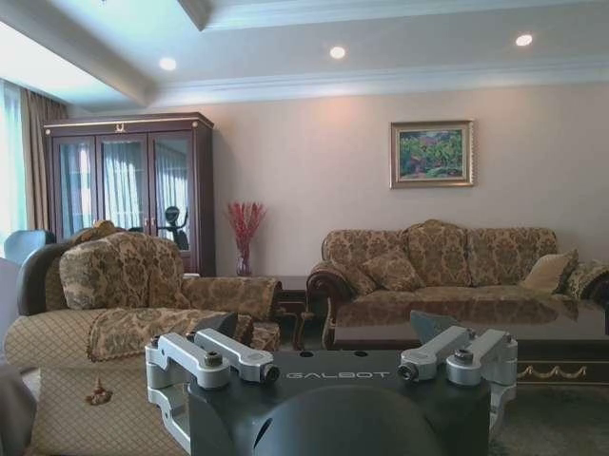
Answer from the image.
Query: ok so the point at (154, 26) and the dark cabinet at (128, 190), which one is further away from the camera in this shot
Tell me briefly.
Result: I think the dark cabinet at (128, 190).
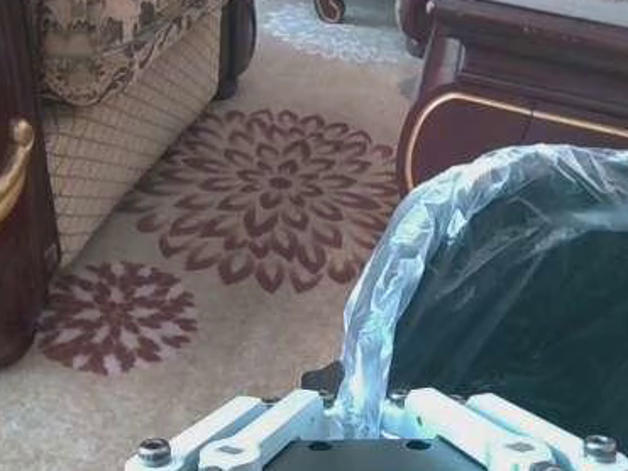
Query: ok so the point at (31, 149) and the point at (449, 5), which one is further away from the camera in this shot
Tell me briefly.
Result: I think the point at (31, 149).
